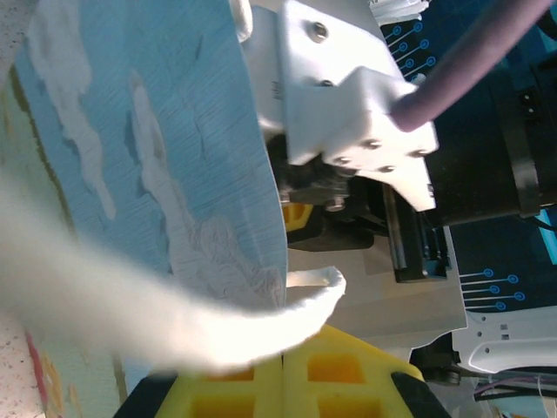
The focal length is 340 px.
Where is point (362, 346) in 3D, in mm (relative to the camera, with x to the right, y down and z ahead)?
(18, 29, 71)

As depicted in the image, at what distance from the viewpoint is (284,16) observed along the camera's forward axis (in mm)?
95

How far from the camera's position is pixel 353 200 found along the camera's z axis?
5.27 inches

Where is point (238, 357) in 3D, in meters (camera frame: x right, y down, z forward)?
(-0.008, 0.031, 0.070)

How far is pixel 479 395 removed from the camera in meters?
0.702

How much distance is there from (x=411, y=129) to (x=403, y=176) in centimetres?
3.3

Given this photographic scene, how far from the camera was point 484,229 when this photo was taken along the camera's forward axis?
2.230 ft

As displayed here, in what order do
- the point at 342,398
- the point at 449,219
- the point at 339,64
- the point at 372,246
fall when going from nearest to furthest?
the point at 342,398 → the point at 339,64 → the point at 449,219 → the point at 372,246

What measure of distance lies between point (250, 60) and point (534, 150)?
0.315 feet

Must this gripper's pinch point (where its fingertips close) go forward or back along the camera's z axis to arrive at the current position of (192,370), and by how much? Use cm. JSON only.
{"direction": "back", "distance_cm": 3.0}

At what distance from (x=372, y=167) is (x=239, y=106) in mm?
39

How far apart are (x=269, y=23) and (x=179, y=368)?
89 mm

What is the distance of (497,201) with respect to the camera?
12.2 cm

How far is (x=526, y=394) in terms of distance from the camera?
0.659 metres

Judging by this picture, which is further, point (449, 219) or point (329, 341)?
point (449, 219)

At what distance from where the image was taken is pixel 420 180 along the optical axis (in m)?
0.111

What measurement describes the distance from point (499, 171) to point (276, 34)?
3.45 inches

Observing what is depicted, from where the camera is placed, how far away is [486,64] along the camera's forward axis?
2.26 inches

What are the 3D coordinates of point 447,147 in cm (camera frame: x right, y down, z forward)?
(6.2, -2.2, 12.3)

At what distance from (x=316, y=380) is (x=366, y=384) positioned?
0.014 meters

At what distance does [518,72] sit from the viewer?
116mm

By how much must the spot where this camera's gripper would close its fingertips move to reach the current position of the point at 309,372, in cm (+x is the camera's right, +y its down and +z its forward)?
(0.5, -0.3, -2.8)

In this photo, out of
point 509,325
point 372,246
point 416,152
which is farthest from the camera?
point 509,325

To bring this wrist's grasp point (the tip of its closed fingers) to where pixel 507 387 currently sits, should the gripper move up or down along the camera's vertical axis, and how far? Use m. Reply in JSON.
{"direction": "down", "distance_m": 0.326}

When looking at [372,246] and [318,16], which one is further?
[372,246]

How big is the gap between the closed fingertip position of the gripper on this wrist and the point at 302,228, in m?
0.068

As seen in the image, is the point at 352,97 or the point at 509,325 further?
the point at 509,325
